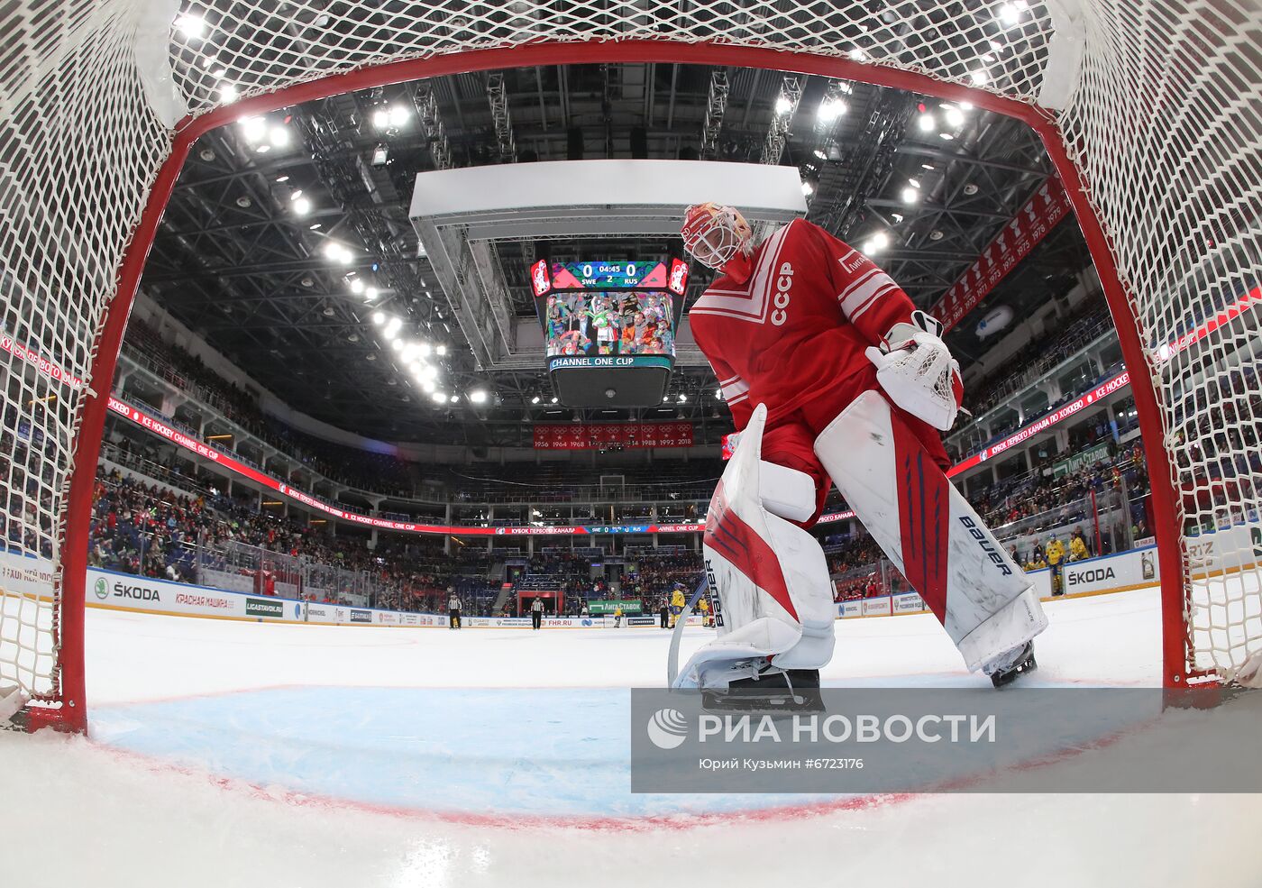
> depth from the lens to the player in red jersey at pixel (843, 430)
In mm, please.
2227 mm
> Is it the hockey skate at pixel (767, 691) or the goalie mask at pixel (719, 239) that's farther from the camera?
The goalie mask
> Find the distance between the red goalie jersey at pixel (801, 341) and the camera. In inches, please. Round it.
93 in
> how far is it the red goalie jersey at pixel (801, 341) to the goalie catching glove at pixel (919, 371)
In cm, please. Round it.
36 cm
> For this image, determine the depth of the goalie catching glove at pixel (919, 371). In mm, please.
2134 mm
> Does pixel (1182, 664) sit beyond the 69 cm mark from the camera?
Yes
